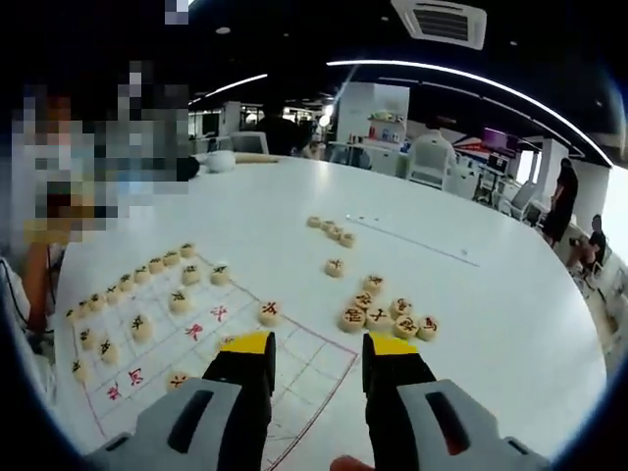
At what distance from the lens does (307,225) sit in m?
0.391

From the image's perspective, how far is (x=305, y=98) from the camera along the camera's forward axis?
168.05 inches

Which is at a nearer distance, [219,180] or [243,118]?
[219,180]

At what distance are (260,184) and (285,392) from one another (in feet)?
1.919

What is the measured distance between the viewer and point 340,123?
14.213ft

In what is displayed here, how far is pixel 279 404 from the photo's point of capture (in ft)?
0.394

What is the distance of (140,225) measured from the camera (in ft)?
1.129

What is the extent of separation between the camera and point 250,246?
31.3cm

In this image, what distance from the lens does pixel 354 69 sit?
368.1cm

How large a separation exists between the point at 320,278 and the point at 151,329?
0.219 meters

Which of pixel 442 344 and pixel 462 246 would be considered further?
pixel 462 246

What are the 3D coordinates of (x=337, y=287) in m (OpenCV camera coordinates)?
(0.023, 0.062, 0.248)

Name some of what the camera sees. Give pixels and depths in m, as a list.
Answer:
- red-lined grid (295, 363): 0.157 m
- large white round table (451, 221): 0.480 m

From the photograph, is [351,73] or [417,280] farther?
[351,73]

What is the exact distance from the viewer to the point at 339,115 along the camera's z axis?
14.082 ft

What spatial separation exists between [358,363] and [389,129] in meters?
3.981

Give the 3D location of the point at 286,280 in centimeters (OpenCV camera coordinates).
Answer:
(-4.0, 5.4, 25.4)

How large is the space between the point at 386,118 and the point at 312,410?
410.6 cm
